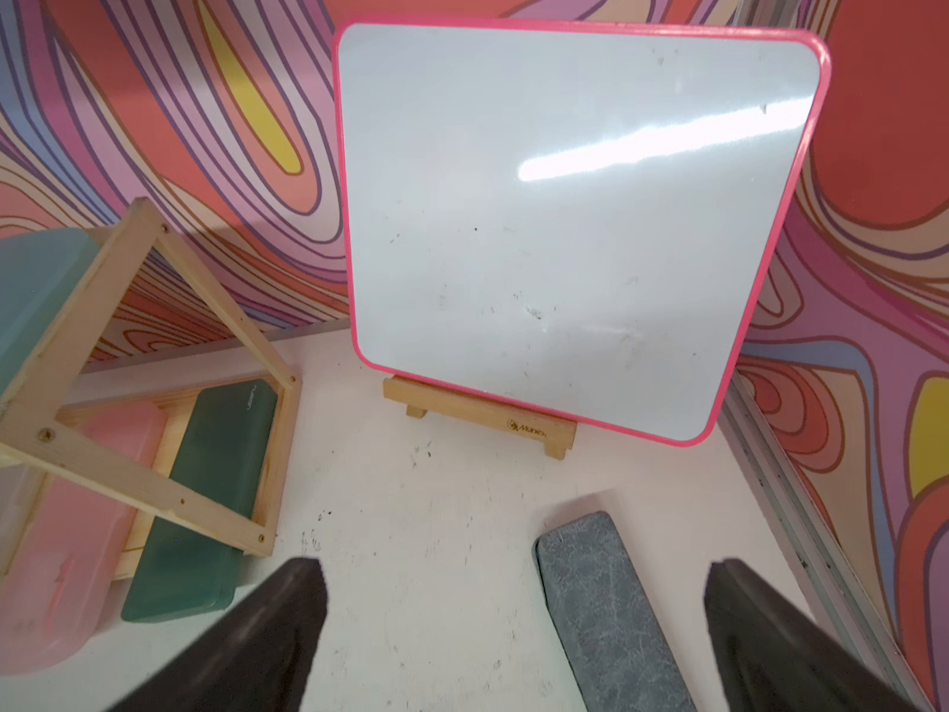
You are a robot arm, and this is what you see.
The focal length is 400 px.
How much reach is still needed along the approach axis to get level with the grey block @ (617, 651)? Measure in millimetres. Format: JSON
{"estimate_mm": 105}
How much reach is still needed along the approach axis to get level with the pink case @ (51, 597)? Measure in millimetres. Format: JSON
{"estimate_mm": 135}
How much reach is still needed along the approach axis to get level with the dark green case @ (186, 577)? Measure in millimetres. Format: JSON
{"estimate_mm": 142}
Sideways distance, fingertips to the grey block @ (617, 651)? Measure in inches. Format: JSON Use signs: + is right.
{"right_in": 2.7}
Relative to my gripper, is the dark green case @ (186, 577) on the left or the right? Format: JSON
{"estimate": "left"}
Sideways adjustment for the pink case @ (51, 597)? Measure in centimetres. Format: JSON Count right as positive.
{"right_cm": -37.1}
